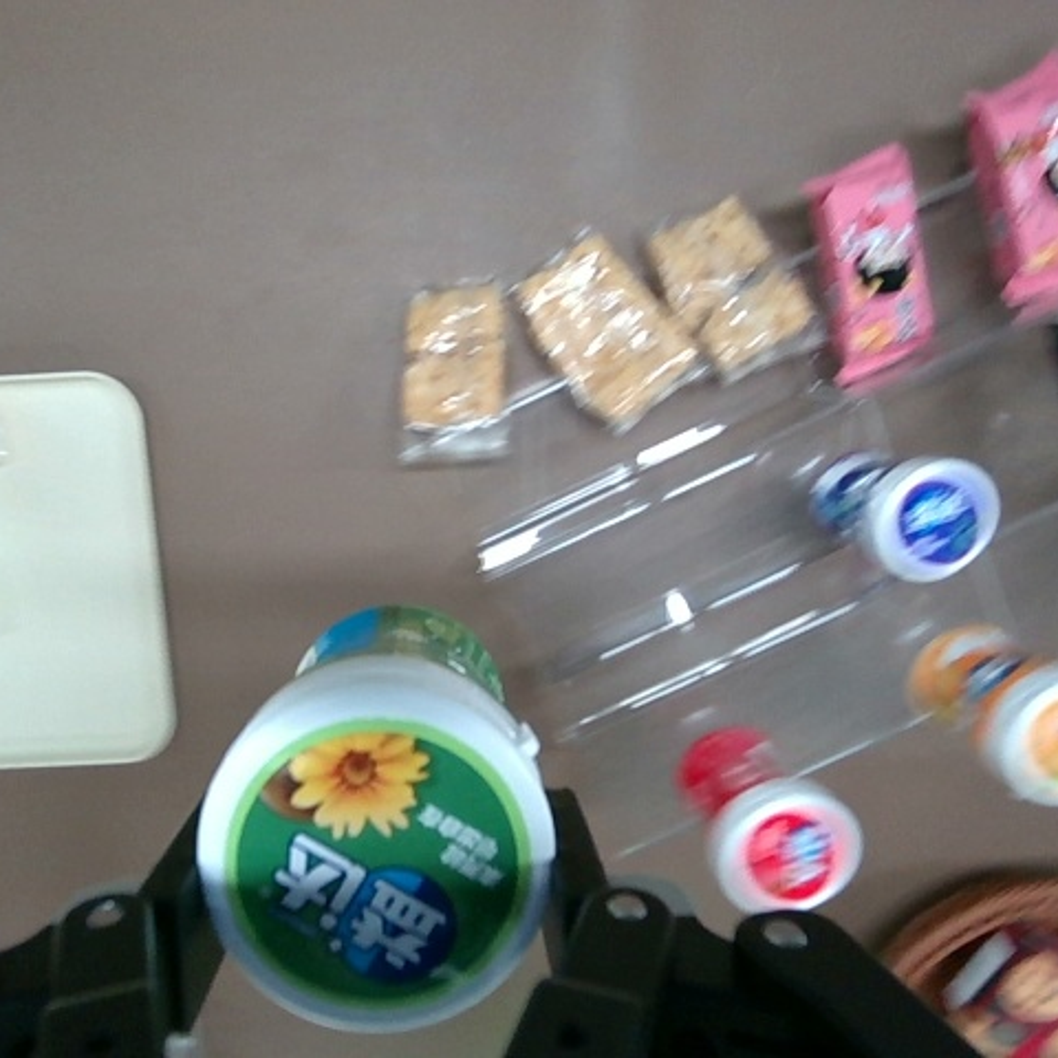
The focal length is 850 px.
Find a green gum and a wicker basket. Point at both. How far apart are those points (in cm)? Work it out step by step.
Green gum: at (382, 862), depth: about 12.8 cm
Wicker basket: at (1021, 964), depth: about 54.8 cm
Offset across the image: about 44.9 cm
Depth offset = 54.8 - 12.8 = 42.0 cm
Distance = sqrt(offset across the image^2 + depth offset^2) = sqrt(44.9^2 + 42.0^2) = 61.5 cm
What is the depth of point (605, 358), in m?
0.518
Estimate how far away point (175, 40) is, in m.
0.523
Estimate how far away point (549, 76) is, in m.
0.528
